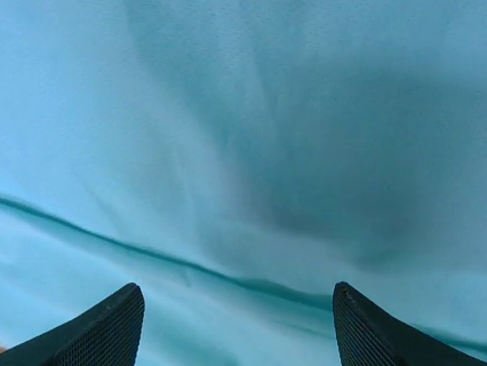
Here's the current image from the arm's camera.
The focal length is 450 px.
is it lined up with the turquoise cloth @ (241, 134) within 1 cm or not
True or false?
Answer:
false
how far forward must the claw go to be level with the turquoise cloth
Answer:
4.0 cm
